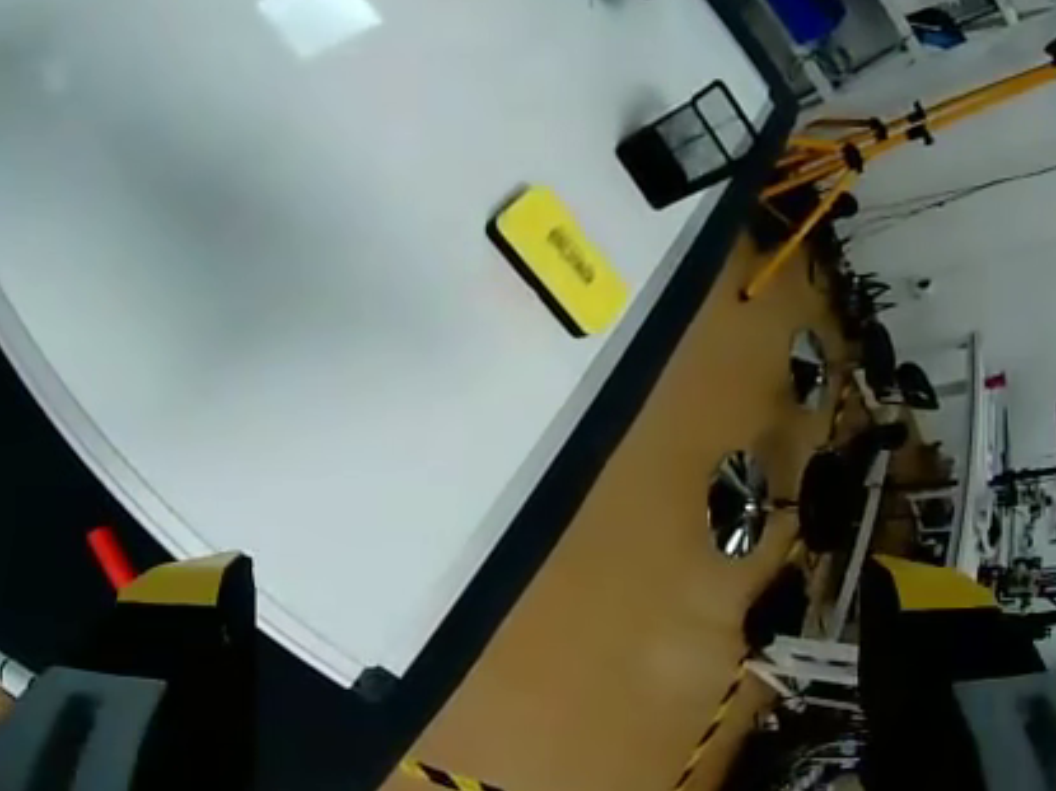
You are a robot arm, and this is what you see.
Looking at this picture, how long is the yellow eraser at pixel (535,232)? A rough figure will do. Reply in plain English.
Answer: I make the yellow eraser at pixel (535,232) about 110 mm.
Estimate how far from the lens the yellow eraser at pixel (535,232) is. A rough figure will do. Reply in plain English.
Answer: About 361 mm.
